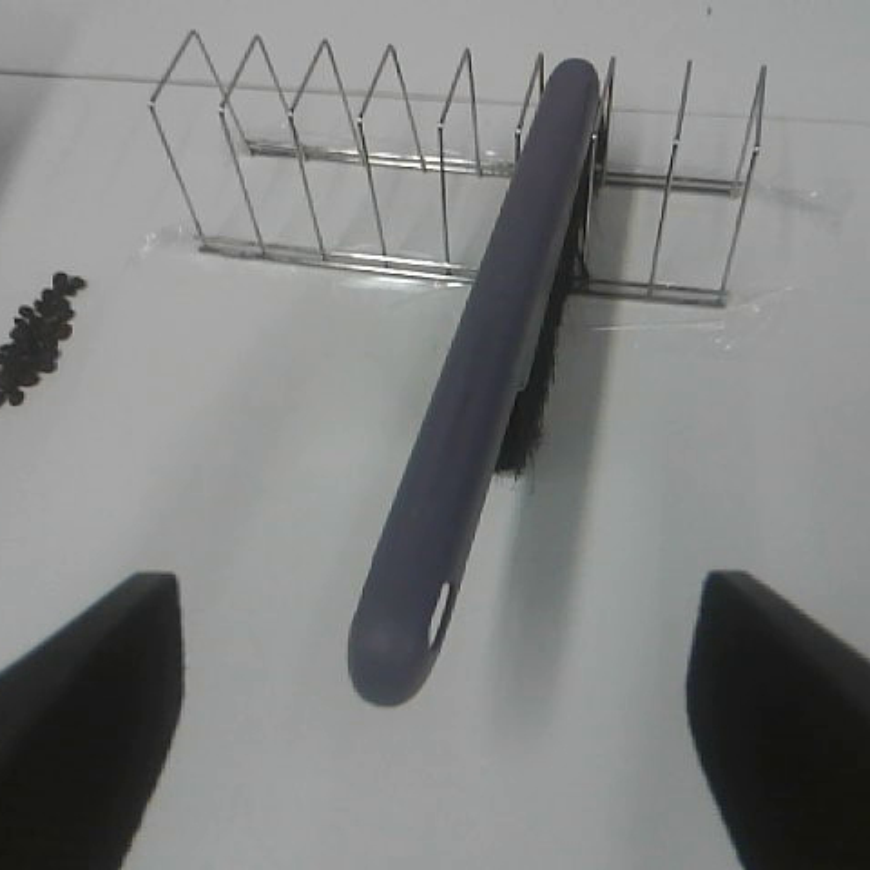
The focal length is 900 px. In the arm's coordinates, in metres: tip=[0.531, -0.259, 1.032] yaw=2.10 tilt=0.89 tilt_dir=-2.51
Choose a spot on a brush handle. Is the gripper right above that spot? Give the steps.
Brush handle: pixel (430, 526)
Where the gripper would land: (508, 832)
Error right in the image ≈ -0.017 m
Error up in the image ≈ 0.078 m
Image right, in the arm's axes = (cos(yaw), sin(yaw)) = (cos(2.10), sin(2.10)) = (-0.505, 0.863)
Image up, in the arm's axes = (-sin(yaw), cos(yaw)) = (-0.863, -0.505)
Move = error right · image right + error up · image up = -0.017 · (-0.505, 0.863) + 0.078 · (-0.863, -0.505) = (-0.059, -0.054) m
New position = tip + move = (0.531, -0.259) + (-0.059, -0.054) = (0.472, -0.313) m
Length of the move = √((-0.059)² + (-0.054)²) = 0.080 m
Lined up (within 0.02 m)? 0.080 ≥ 0.02, so no
